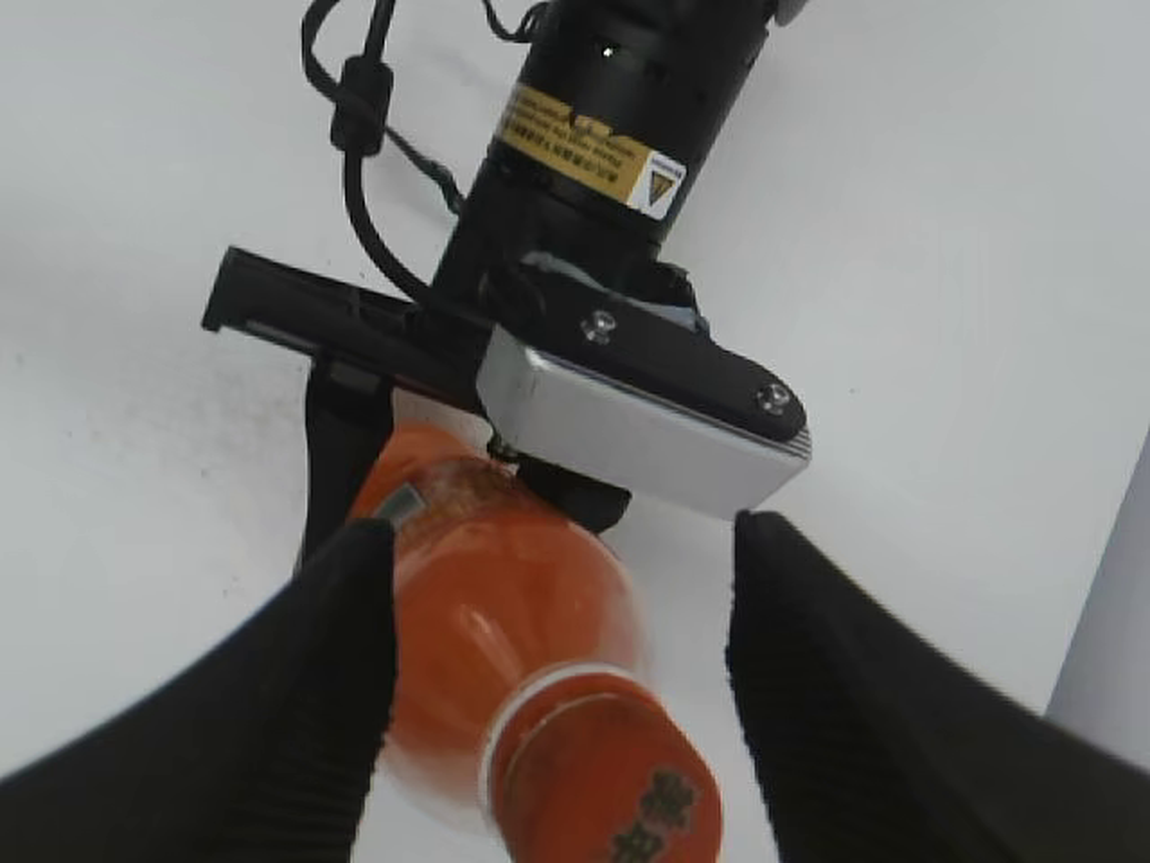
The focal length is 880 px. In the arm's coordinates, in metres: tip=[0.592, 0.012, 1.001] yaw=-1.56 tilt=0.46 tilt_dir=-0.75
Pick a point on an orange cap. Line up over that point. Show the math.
Orange cap: pixel (611, 791)
Where the gripper would land: (507, 531)
Error right in the image ≈ 0.001 m
Error up in the image ≈ -0.023 m
Image right, in the arm's axes = (cos(yaw), sin(yaw)) = (cos(-1.56), sin(-1.56)) = (0.011, -1.000)
Image up, in the arm's axes = (-sin(yaw), cos(yaw)) = (1.000, 0.011)
Move = error right × image right + error up × image up = 0.001 × (0.011, -1.000) + (-0.023) × (1.000, 0.011) = (-0.023, -0.001) m
Target = tip + move = (0.592, 0.012) + (-0.023, -0.001) = (0.569, 0.011) m
Distance to move = √((-0.023)² + (-0.001)²) = 0.023 m
Already lined up (within 0.02 m)? 0.023 ≥ 0.02, so no
